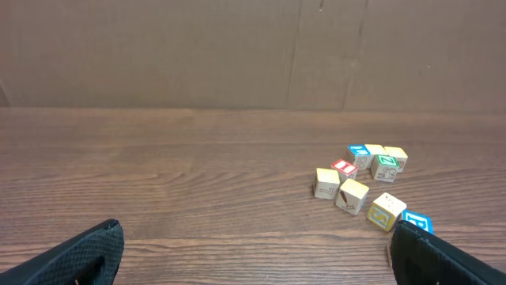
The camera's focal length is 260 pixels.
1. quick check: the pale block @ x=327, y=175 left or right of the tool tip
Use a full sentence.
To bring the tool in line with the pale block @ x=327, y=175, nudge it right.
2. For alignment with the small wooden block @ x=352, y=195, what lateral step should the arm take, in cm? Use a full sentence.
The left/right displacement of the small wooden block @ x=352, y=195 relative to the tool tip is 12.5 cm to the right.
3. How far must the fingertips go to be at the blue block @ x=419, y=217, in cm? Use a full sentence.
Measured from the fingertips, the blue block @ x=419, y=217 is 28.5 cm away.
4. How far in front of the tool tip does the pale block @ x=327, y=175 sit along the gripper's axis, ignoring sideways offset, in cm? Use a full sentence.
The fingertips would come level with the pale block @ x=327, y=175 after a forward move of 23.1 cm.
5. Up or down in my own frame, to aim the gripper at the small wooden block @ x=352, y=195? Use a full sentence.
For pointing at the small wooden block @ x=352, y=195, the required vertical shift in the end effector's frame is down.
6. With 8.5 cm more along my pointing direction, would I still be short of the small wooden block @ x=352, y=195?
yes
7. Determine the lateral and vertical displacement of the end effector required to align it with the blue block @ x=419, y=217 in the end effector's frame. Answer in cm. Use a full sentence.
To line the gripper up with the blue block @ x=419, y=217 in its own frame, it should move 19.4 cm to the right and 13.7 cm down.
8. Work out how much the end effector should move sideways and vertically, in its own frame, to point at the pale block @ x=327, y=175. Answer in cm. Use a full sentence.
In the gripper frame, pointing the fingers straight at the pale block @ x=327, y=175 calls for a shift of 10.2 cm to the right and 12.5 cm down.
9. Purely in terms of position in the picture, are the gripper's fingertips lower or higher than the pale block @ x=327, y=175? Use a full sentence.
In the picture, the gripper's fingertips appear lower than the pale block @ x=327, y=175.
